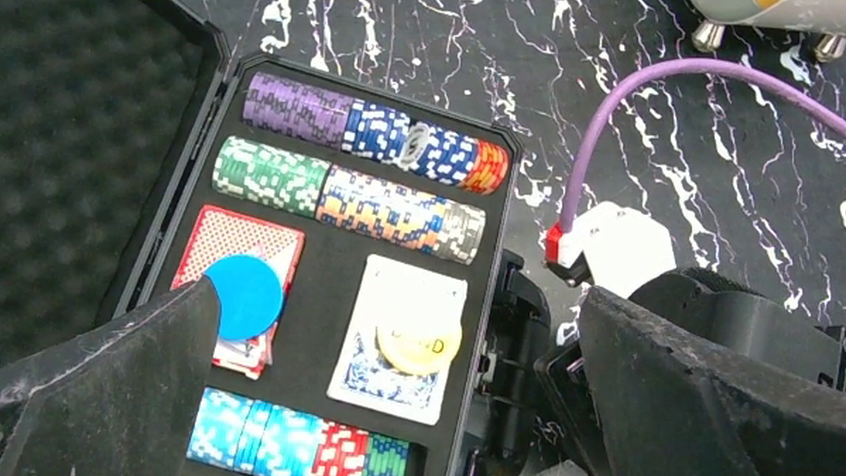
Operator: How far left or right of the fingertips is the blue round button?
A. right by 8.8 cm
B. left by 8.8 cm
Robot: B
